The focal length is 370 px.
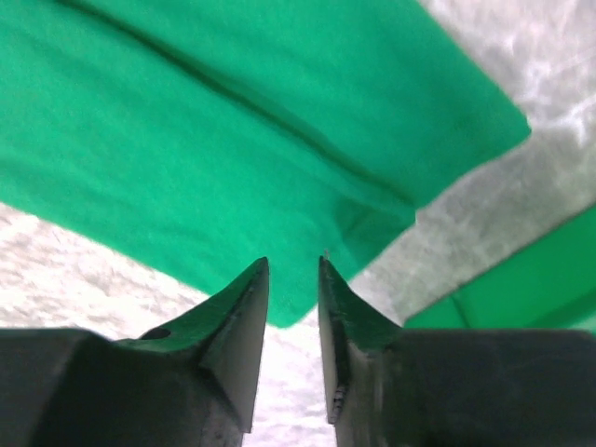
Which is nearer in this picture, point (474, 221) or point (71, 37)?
point (71, 37)

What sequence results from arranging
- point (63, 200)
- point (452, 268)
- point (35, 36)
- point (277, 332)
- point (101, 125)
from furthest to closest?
point (277, 332) > point (452, 268) > point (63, 200) > point (101, 125) > point (35, 36)

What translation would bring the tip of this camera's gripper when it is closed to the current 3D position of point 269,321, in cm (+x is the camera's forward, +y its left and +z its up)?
(10.7, 2.0, -5.2)

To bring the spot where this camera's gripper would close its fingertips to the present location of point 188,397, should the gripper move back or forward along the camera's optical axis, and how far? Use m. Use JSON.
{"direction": "back", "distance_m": 0.093}

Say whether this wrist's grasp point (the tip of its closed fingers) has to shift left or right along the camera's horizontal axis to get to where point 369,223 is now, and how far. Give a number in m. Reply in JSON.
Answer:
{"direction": "right", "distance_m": 0.040}

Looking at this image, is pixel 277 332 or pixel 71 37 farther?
pixel 277 332

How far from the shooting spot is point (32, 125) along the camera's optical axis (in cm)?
16.5

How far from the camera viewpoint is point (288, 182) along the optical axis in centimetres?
18.7

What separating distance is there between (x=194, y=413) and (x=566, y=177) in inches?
8.22

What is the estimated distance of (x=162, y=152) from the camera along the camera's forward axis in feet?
0.575

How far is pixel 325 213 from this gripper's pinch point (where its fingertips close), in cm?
5.8

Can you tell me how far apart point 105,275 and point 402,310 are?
19.6cm

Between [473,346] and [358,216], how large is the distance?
167 millimetres

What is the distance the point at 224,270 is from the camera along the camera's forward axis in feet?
0.739

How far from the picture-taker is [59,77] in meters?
0.152

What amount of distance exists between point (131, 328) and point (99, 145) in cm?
14.5

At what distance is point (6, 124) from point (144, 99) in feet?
0.217

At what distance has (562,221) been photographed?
0.681 feet

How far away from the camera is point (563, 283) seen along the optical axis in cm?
18.3

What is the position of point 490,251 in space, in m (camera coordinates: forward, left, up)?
(0.221, -0.113, -0.018)

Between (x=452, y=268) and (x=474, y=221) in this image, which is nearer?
(x=474, y=221)

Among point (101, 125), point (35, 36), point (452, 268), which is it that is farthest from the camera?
point (452, 268)

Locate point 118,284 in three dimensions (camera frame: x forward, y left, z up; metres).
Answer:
(0.232, 0.119, -0.040)

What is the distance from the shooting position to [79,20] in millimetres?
138

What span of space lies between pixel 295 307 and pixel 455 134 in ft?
0.487

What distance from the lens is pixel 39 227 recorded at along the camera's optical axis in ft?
0.663

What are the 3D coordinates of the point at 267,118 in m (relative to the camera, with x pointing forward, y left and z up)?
(0.166, 0.017, 0.047)
